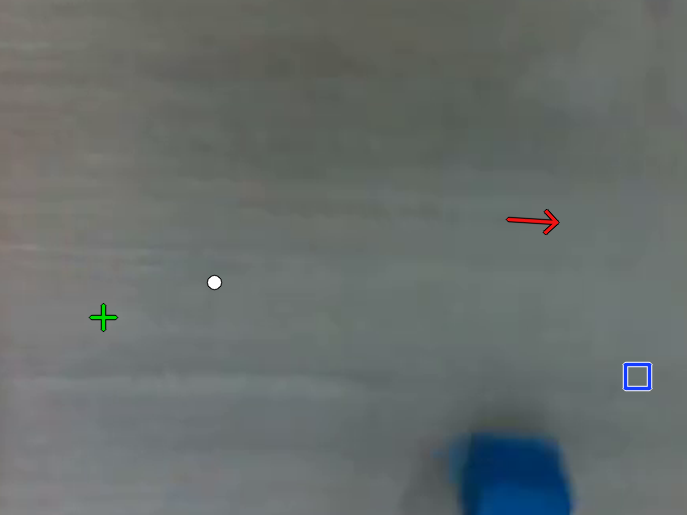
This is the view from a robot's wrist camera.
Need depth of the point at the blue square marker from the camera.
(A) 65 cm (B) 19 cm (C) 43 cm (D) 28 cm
(D)
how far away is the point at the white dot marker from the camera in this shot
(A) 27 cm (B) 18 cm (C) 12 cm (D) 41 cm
(A)
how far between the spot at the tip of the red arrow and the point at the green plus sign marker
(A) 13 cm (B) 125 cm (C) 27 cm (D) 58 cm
(A)
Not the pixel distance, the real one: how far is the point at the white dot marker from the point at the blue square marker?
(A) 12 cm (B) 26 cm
(A)
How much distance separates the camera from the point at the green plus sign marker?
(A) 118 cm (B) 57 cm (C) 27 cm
(C)
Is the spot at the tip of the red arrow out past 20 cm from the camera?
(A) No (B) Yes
(B)
